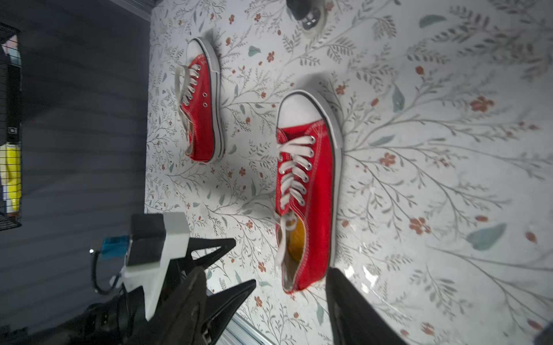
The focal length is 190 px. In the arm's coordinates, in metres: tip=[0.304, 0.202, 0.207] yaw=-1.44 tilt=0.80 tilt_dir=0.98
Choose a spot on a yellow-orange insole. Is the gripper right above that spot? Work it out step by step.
Yellow-orange insole: pixel (297, 239)
Going straight down, the gripper lands at: (361, 215)
Gap right in the picture ≈ -0.062 m
Gap up in the picture ≈ -0.026 m
Picture right, in the arm's axes = (cos(yaw), sin(yaw)) = (cos(-1.44), sin(-1.44)) = (0.130, -0.991)
Picture up, in the arm's axes = (-sin(yaw), cos(yaw)) = (0.991, 0.130)
Move = gap right × picture right + gap up × picture up = -0.062 × (0.130, -0.991) + (-0.026) × (0.991, 0.130) = (-0.034, 0.058) m
Goal = tip + move = (0.304, 0.202) + (-0.034, 0.058) = (0.270, 0.260) m
Length of the move = √((-0.034)² + 0.058²) = 0.067 m
Lined up (within 0.02 m)? 0.067 ≥ 0.02, so no
